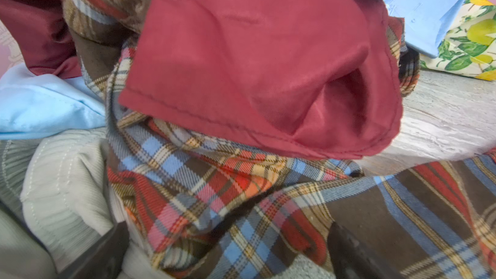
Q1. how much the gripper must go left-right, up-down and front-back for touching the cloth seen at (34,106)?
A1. 4.1 inches to the left / 1.6 inches up / 1.7 inches forward

